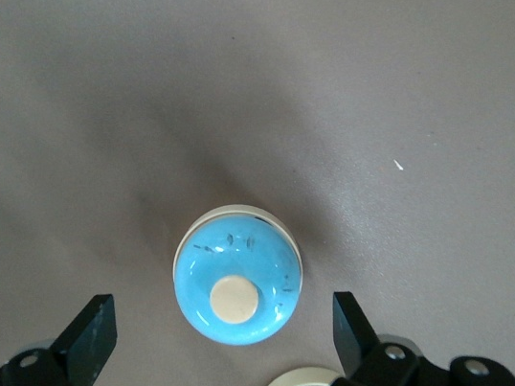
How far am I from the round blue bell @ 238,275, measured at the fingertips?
1.9 centimetres.

